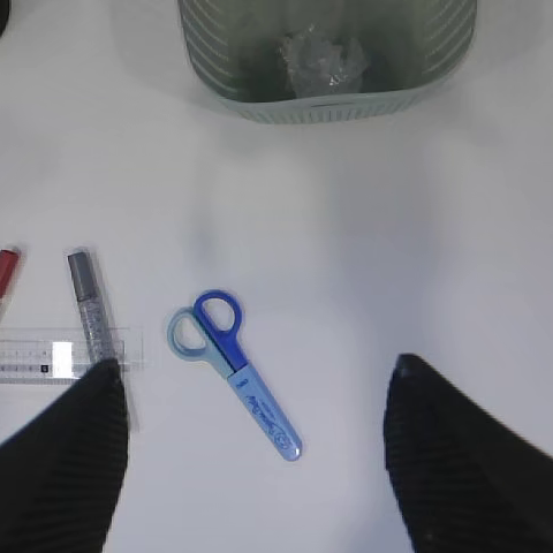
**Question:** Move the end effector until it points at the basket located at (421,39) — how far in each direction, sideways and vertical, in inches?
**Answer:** 4.4 inches right, 1.9 inches up

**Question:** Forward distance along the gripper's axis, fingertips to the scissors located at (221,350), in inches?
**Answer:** 8.6 inches

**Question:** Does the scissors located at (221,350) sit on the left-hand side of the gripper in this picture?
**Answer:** yes

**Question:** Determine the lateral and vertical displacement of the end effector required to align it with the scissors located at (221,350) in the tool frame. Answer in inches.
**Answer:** 0.7 inches left, 5.6 inches down

